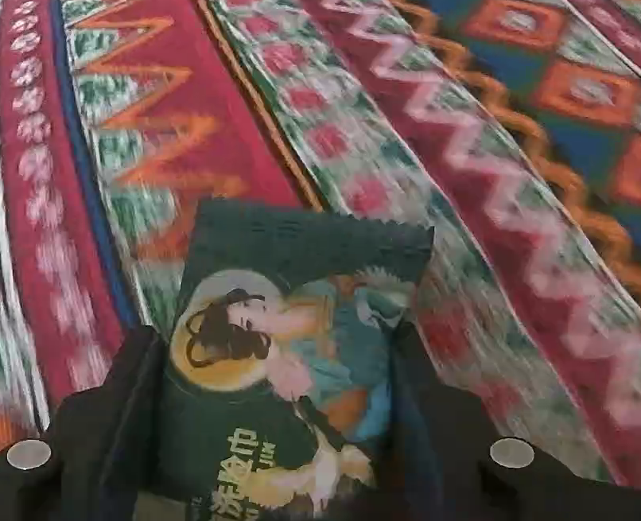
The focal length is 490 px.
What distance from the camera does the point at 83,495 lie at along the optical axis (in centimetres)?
6.9

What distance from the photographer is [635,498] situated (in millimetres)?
66

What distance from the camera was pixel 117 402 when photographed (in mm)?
89

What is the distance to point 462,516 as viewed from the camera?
0.07 metres

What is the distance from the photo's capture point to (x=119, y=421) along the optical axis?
8.6 cm

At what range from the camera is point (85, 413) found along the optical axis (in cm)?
8.6
